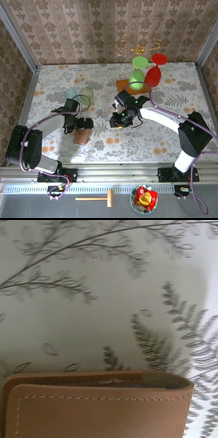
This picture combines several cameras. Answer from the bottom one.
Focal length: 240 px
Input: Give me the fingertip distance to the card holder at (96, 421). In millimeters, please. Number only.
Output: 10
